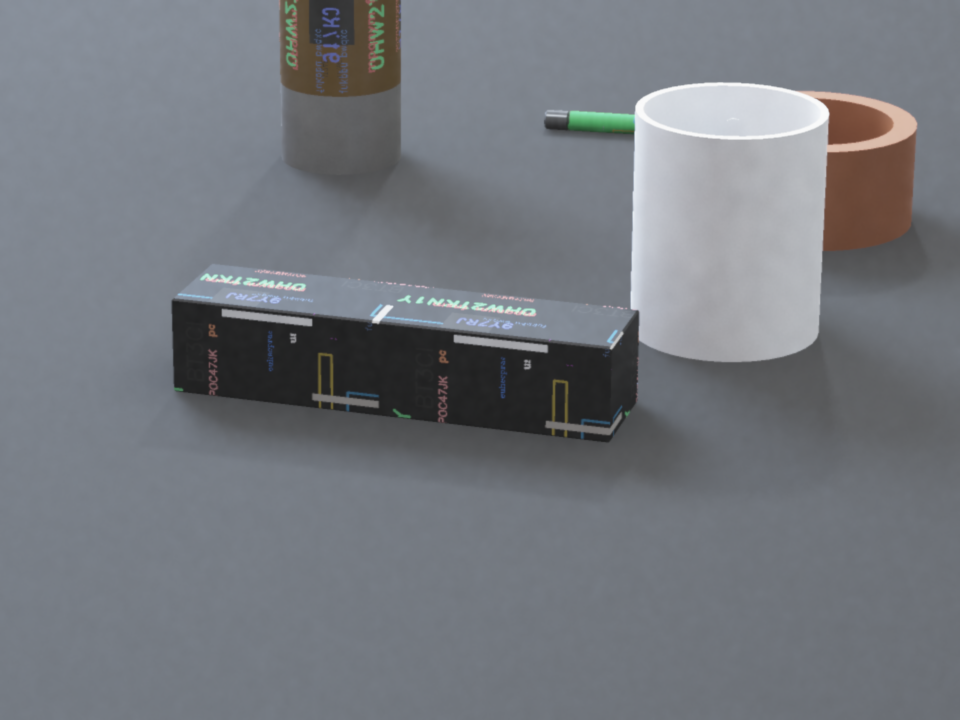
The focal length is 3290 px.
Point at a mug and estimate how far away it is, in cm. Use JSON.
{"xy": [728, 220], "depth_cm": 136.8}
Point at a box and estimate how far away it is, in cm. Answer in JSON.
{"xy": [407, 351], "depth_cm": 131.7}
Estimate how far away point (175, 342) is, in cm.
134.6
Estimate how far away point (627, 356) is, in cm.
132.0
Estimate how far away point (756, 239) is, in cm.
137.2
